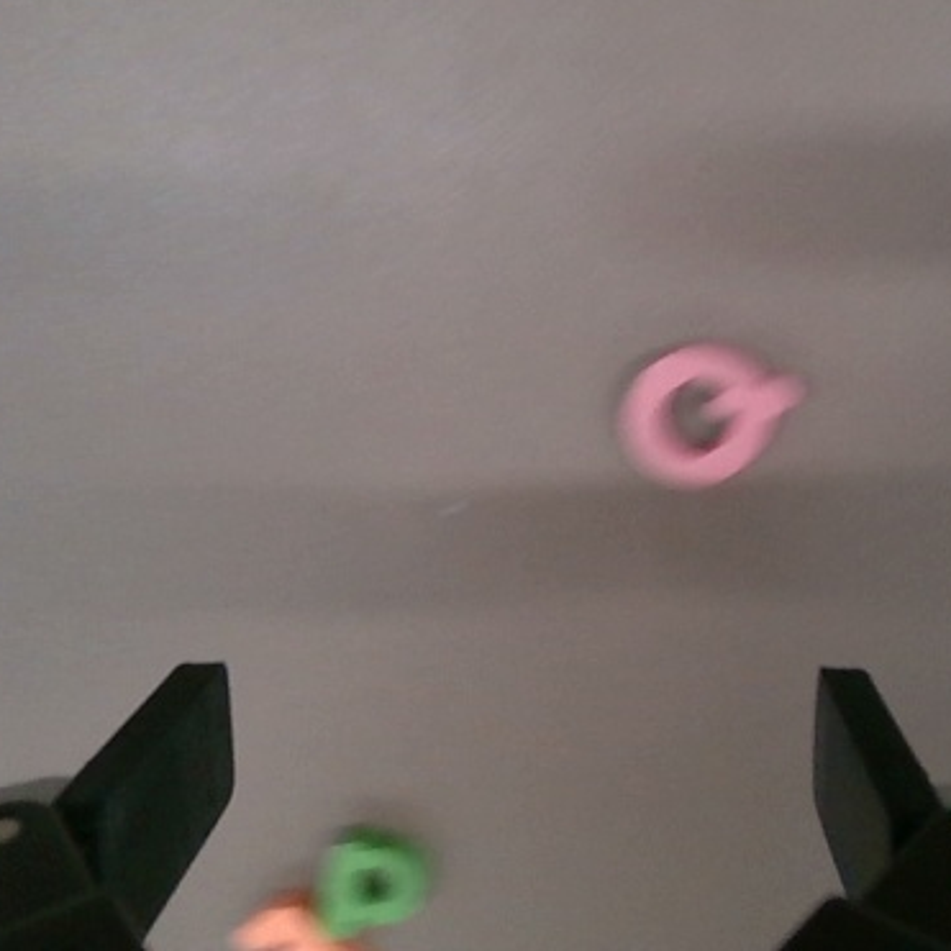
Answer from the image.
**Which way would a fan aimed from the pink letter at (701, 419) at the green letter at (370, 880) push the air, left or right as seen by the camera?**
Left.

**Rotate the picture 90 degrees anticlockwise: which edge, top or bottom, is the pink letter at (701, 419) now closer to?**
Top.

